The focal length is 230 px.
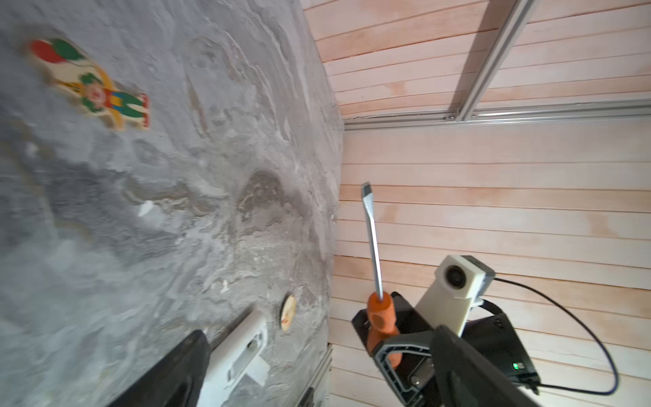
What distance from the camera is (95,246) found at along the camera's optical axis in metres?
0.14

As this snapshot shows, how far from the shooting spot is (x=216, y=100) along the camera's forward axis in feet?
0.74

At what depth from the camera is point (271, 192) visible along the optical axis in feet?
1.10

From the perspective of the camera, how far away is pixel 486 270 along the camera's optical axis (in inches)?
8.62

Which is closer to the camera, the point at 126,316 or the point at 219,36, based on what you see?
the point at 126,316

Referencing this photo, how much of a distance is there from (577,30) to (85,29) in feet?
2.48

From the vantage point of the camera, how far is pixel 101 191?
0.462 ft

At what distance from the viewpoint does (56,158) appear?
121 millimetres

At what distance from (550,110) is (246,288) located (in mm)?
919

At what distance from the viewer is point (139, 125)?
0.500ft

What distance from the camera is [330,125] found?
0.62 m

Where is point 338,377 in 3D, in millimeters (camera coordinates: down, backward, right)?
(528, -769, 67)

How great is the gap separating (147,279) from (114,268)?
25mm

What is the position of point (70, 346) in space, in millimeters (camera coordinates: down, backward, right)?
(73, -130, -142)

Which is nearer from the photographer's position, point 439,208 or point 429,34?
point 429,34

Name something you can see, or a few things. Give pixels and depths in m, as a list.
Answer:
- orange screwdriver [382, 317]: 0.176 m

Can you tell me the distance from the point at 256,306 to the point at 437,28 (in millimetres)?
606

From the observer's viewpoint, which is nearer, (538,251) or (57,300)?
(57,300)
